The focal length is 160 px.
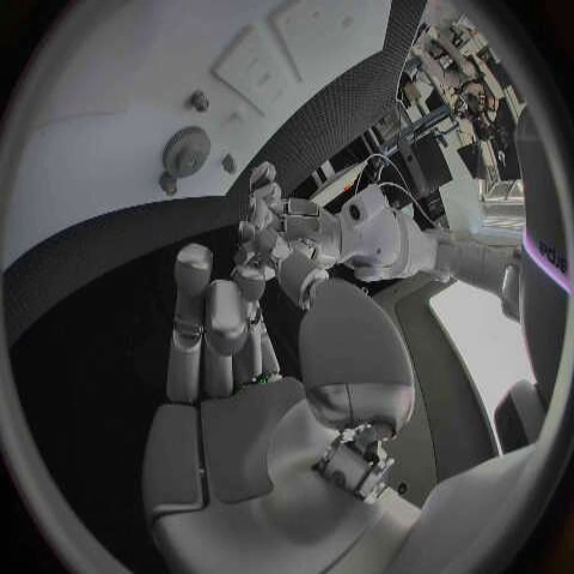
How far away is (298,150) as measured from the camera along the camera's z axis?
356 millimetres

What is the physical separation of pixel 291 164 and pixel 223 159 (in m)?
0.260

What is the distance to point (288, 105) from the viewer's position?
19.0 cm

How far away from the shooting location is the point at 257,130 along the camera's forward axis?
8.17 inches

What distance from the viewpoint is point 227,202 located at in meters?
0.373

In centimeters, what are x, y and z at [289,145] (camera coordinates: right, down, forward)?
(1.7, -25.6, 31.3)

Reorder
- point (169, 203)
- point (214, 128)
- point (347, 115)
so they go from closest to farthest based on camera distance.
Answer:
1. point (214, 128)
2. point (169, 203)
3. point (347, 115)

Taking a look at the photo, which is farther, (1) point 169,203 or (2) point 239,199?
(2) point 239,199

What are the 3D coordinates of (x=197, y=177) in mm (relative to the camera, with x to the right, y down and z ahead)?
(-132, -136, 209)

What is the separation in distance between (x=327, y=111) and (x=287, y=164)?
0.165 meters

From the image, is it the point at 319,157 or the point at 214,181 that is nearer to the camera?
the point at 214,181

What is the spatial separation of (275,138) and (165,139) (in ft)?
0.680

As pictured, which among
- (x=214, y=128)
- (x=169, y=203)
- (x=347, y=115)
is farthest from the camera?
(x=347, y=115)

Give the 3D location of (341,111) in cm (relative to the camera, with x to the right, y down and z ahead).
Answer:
(13.7, -32.5, 27.6)

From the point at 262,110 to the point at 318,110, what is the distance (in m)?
0.148

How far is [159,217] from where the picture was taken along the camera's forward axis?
21.4 cm

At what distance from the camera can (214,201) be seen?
12.58 inches

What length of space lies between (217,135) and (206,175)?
0.069m

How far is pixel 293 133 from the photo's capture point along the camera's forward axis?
276 millimetres

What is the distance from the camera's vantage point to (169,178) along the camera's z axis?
154 millimetres

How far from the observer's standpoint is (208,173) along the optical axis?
0.725ft

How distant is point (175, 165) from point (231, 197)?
0.744ft

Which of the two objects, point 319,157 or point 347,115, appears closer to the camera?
point 347,115
